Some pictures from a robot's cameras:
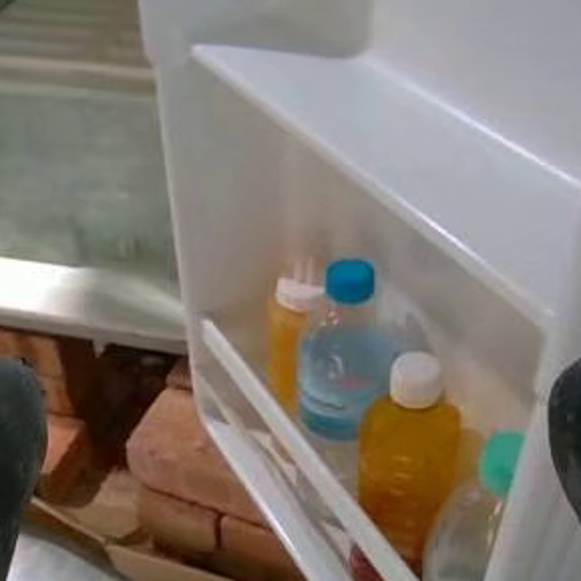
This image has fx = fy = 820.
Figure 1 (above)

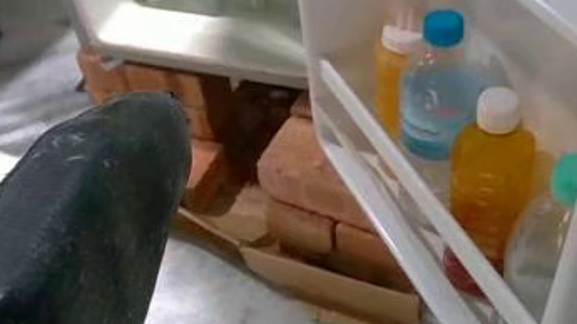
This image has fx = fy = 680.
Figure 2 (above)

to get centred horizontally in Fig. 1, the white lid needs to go left.
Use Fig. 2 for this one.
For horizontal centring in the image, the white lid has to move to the left.
